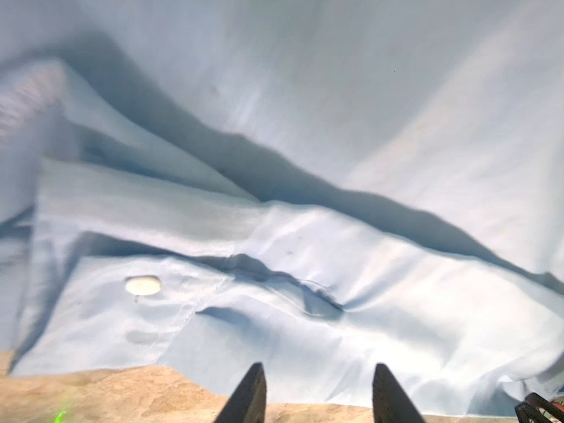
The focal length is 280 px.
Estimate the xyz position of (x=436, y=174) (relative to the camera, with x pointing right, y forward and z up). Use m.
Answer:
(0.072, 0.121, 0.016)

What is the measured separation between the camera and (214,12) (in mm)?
80

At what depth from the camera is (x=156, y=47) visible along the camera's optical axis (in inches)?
3.28

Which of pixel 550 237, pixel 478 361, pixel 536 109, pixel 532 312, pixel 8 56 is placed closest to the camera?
pixel 8 56

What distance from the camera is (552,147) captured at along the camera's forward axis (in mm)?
121

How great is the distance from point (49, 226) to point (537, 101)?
184mm

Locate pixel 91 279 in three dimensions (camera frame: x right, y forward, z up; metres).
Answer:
(-0.062, 0.101, -0.021)

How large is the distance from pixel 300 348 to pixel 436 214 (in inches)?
4.22

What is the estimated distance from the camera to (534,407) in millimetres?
291

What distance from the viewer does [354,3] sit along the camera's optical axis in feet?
0.269

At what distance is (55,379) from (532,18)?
0.877 ft

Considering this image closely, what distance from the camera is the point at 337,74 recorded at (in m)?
0.093

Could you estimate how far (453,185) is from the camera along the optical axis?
0.126 metres

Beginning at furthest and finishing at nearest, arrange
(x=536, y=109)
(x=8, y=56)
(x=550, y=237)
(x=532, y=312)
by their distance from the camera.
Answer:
(x=532, y=312) → (x=550, y=237) → (x=536, y=109) → (x=8, y=56)

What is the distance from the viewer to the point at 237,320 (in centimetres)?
14.4

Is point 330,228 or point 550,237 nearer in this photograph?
point 330,228

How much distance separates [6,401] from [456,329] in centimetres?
28.0

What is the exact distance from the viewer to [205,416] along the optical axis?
0.227 metres

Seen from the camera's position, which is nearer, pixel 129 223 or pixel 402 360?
pixel 129 223

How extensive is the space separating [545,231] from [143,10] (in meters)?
0.231

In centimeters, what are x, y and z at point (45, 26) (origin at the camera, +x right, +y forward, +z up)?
(-5.8, 7.9, 4.3)

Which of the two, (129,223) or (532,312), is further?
(532,312)

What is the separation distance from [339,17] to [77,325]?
135 mm
